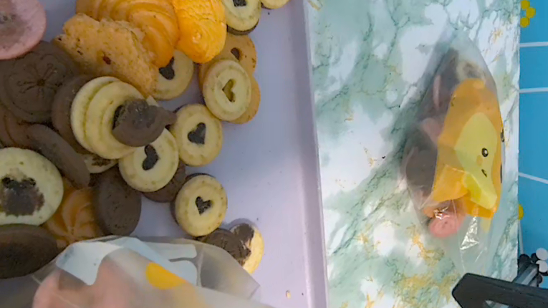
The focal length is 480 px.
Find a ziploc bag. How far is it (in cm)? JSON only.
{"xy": [453, 145], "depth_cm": 40.3}
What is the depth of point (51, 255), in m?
0.19
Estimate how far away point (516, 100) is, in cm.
58.8
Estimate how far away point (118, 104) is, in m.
0.20
